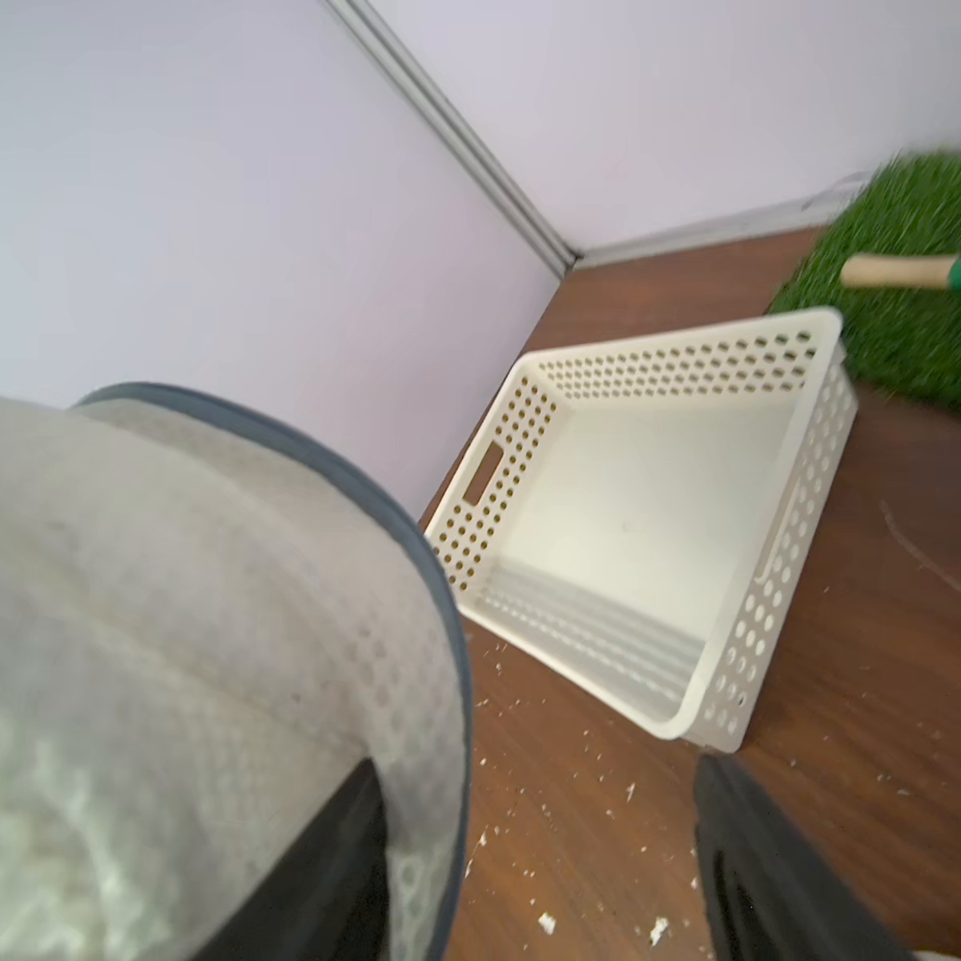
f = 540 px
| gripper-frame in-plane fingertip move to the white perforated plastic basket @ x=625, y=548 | Right by 83 mm and down by 163 mm |
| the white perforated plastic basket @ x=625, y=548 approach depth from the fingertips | 326 mm |
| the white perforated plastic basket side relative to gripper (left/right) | Right |
